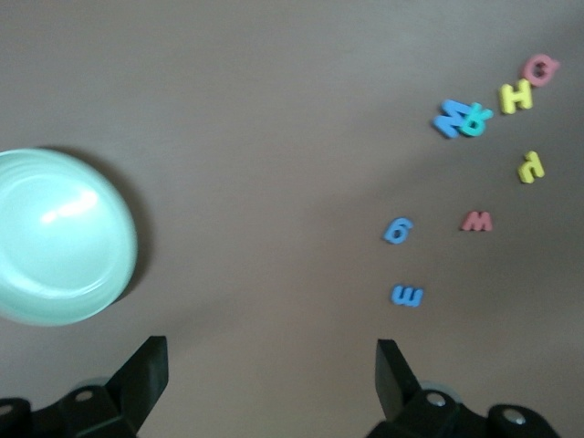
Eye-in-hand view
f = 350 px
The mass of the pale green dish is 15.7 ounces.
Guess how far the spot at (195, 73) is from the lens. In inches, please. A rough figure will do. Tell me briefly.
Roughly 15 inches from the viewpoint.
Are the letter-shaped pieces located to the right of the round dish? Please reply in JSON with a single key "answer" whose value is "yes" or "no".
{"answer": "yes"}
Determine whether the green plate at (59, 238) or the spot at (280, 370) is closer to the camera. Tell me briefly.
the green plate at (59, 238)
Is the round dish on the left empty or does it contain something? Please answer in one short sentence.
The round dish is empty.
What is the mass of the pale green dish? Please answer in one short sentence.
The mass of the pale green dish is 15.7 ounces.
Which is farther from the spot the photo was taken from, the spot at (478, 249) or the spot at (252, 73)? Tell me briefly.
The spot at (478, 249), by depth.
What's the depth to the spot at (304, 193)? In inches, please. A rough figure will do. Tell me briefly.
Roughly 16 inches.
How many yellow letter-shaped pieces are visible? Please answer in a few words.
Two yellow pieces.
